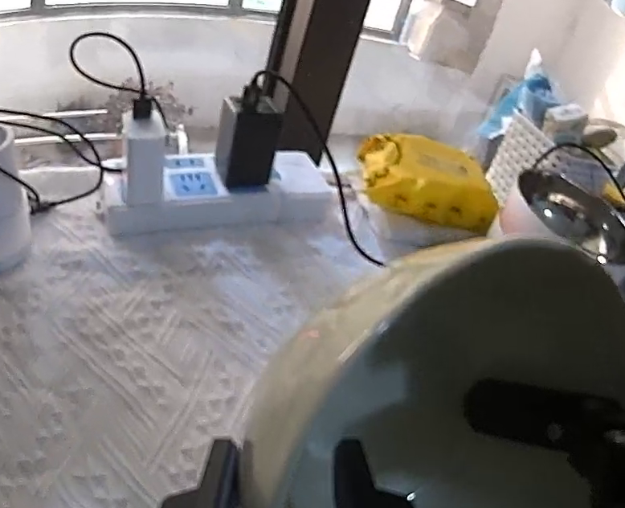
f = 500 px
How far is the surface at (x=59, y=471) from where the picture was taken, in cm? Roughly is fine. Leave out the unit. 21
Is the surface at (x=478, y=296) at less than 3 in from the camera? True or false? False
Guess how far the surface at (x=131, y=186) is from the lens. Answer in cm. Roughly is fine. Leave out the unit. 33
